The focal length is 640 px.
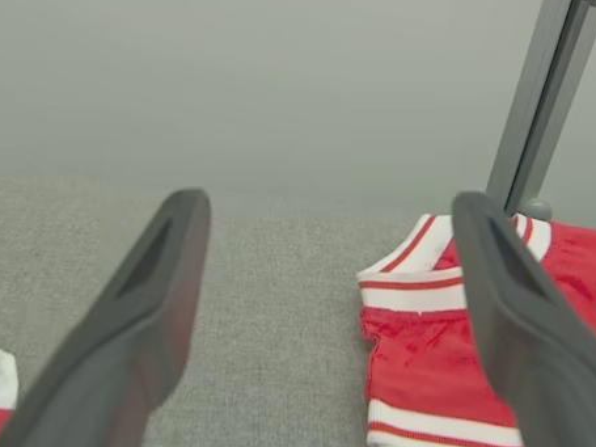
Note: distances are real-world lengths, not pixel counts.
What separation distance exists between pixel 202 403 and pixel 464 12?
0.508 meters

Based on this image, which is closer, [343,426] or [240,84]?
[343,426]

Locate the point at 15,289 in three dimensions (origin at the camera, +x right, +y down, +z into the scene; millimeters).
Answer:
(-131, 30, 312)

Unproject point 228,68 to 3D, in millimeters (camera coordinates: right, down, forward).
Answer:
(-72, -162, 667)

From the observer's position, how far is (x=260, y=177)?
0.728 meters

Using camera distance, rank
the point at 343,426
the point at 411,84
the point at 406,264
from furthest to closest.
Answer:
the point at 411,84
the point at 406,264
the point at 343,426

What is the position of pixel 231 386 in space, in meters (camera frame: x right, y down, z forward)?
(-0.026, 0.065, 0.270)

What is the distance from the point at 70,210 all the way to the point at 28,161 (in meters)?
0.390

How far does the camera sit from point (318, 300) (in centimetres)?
32.4

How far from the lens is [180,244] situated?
0.092 meters

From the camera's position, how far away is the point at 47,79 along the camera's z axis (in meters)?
0.681

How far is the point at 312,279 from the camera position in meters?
0.341

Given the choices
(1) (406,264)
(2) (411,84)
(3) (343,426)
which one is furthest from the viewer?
(2) (411,84)

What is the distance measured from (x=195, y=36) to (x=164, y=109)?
0.089m

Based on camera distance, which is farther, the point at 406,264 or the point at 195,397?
the point at 406,264

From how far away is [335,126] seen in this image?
0.695 meters

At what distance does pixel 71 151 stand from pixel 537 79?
515 millimetres

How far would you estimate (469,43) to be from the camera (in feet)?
2.112

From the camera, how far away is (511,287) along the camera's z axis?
0.274 ft

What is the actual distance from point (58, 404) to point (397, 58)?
627 mm

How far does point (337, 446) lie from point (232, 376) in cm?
5.3

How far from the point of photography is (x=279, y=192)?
2.422 feet

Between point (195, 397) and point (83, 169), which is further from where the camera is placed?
point (83, 169)
